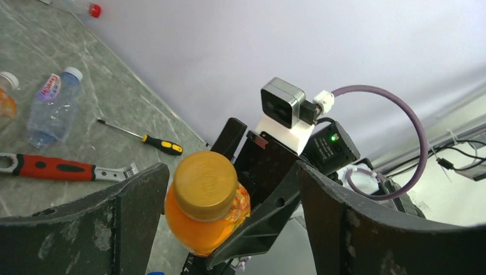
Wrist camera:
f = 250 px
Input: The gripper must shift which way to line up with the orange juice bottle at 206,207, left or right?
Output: left
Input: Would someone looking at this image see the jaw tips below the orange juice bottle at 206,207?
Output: no
